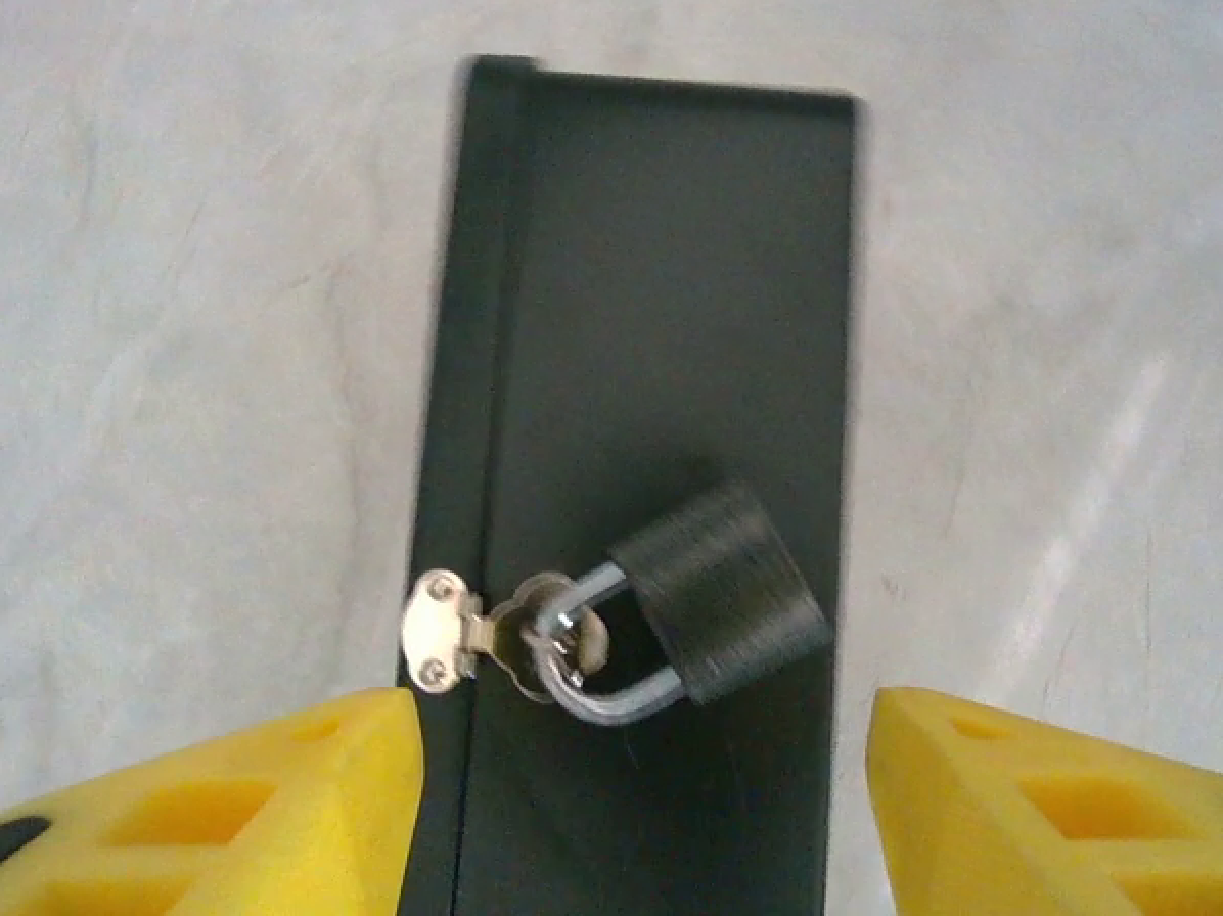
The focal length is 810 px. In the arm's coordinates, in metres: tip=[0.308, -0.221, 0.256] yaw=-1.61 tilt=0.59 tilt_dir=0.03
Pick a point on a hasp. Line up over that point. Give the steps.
Hasp: pixel (438, 632)
Spot straight below the gripper: (657, 662)
Offset right in the image ≈ -0.041 m
Offset up in the image ≈ 0.004 m
Image right, in the arm's axes = (cos(yaw), sin(yaw)) = (cos(-1.61), sin(-1.61)) = (-0.039, -0.999)
Image up, in the arm's axes = (-sin(yaw), cos(yaw)) = (0.999, -0.039)
Move = offset right × image right + offset up × image up = -0.041 × (-0.039, -0.999) + 0.004 × (0.999, -0.039) = (0.006, 0.041) m
New position = tip + move = (0.308, -0.221) + (0.006, 0.041) = (0.314, -0.180) m
Distance to move = √(0.006² + 0.041²) = 0.041 m
Lined up already (within 0.02 m)? 0.041 ≥ 0.02, so no
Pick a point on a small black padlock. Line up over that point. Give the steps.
Small black padlock: pixel (722, 589)
Spot straight below the gripper: (657, 662)
Offset right in the image ≈ 0.011 m
Offset up in the image ≈ 0.013 m
Image right, in the arm's axes = (cos(yaw), sin(yaw)) = (cos(-1.61), sin(-1.61)) = (-0.039, -0.999)
Image up, in the arm's axes = (-sin(yaw), cos(yaw)) = (0.999, -0.039)
Move = offset right × image right + offset up × image up = 0.011 × (-0.039, -0.999) + 0.013 × (0.999, -0.039) = (0.013, -0.011) m
New position = tip + move = (0.308, -0.221) + (0.013, -0.011) = (0.321, -0.232) m
Distance to move = √(0.013² + (-0.011)²) = 0.017 m
Lined up already (within 0.02 m)? 0.017 < 0.02, so yes
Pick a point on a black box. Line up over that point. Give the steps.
Black box: pixel (651, 303)
Spot straight below the gripper: (657, 662)
Offset right in the image ≈ -0.001 m
Offset up in the image ≈ 0.069 m
Image right, in the arm's axes = (cos(yaw), sin(yaw)) = (cos(-1.61), sin(-1.61)) = (-0.039, -0.999)
Image up, in the arm's axes = (-sin(yaw), cos(yaw)) = (0.999, -0.039)
Move = offset right × image right + offset up × image up = -0.001 × (-0.039, -0.999) + 0.069 × (0.999, -0.039) = (0.069, -0.002) m
New position = tip + move = (0.308, -0.221) + (0.069, -0.002) = (0.377, -0.223) m
Distance to move = √(0.069² + (-0.002)²) = 0.069 m
Lined up already (within 0.02 m)? 0.069 ≥ 0.02, so no
